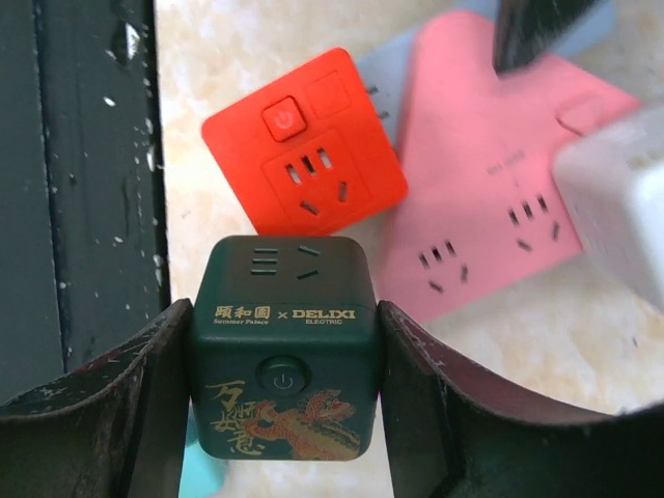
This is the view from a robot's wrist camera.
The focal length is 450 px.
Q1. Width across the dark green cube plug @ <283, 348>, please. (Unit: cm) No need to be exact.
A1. 5

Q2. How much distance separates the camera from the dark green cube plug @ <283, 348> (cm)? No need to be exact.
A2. 12

